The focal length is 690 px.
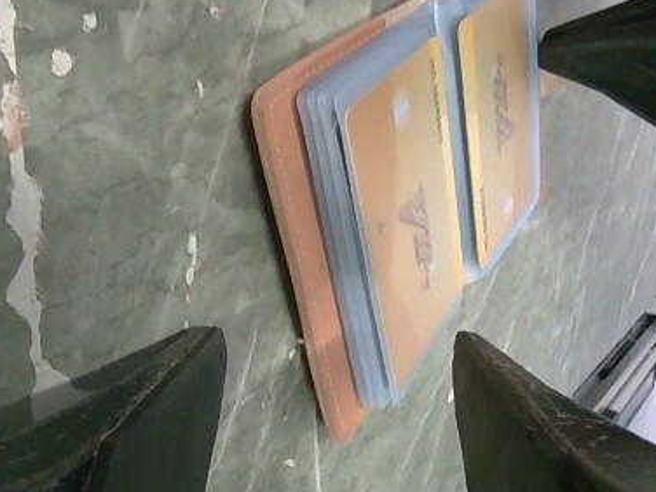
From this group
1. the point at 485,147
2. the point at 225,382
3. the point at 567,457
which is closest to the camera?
the point at 567,457

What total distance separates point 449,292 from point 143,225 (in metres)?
0.115

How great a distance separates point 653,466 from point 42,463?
0.231 ft

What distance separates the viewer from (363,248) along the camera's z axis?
0.169 m

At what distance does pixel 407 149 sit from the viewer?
179mm

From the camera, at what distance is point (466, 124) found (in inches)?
8.14

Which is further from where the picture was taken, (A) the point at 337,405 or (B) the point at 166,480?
(A) the point at 337,405

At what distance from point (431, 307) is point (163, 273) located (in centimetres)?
9.6

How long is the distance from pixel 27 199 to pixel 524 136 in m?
0.187

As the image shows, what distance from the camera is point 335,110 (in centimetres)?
15.3

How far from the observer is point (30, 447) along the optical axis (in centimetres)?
8.3

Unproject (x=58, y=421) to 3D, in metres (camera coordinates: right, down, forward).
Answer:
(-0.037, 0.024, 0.093)

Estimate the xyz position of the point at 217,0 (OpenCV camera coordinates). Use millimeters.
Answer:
(-22, -49, 137)

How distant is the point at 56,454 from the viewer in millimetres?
81

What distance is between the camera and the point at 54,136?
11.4cm

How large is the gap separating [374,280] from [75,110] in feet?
0.282

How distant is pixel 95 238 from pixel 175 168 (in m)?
0.022

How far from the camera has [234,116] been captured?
0.482 feet

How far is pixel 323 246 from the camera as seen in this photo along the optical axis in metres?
0.170

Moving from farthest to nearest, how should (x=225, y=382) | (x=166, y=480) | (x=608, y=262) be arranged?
(x=608, y=262), (x=225, y=382), (x=166, y=480)

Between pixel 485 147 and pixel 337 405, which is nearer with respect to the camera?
pixel 337 405

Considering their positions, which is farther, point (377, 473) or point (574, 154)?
point (574, 154)

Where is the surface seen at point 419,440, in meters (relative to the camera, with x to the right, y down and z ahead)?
(0.034, 0.073, 0.253)
